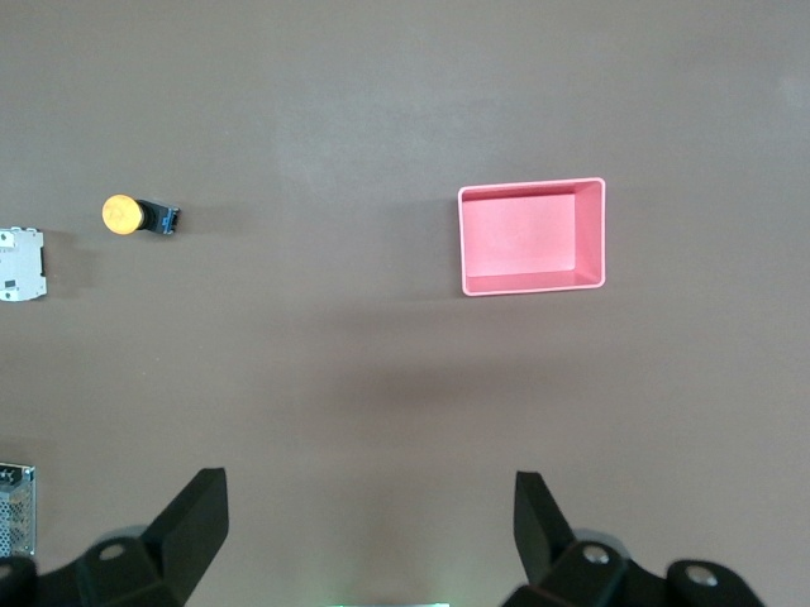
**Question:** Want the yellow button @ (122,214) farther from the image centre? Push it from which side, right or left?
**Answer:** right

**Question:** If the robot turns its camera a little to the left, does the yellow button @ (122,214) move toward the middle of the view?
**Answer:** yes

